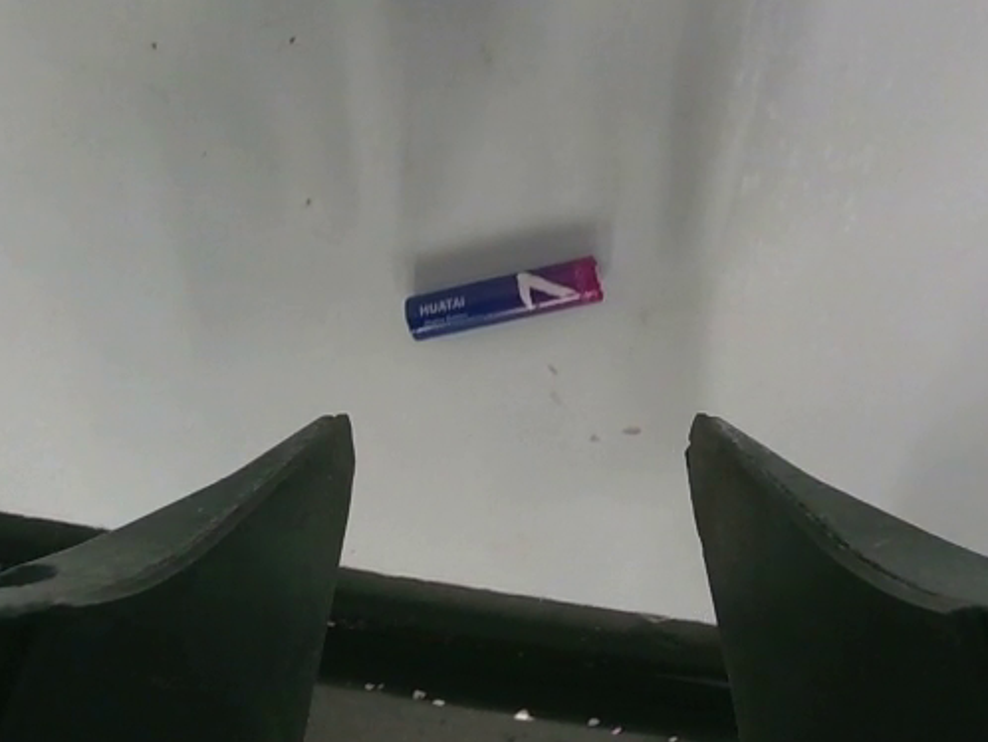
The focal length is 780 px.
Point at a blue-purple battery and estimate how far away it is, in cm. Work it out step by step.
Pixel: (530, 292)
Endpoints: (406, 321), (598, 278)
Size in the image = sqrt((598 - 406)**2 + (321 - 278)**2) = 197 px
True size ~ 4.3 cm
Depth = focal length * true size / size in the image = 780 * 4.3 / 197 = 17.0 cm
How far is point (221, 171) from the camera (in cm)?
16.9
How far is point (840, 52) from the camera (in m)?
0.149
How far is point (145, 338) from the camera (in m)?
0.188
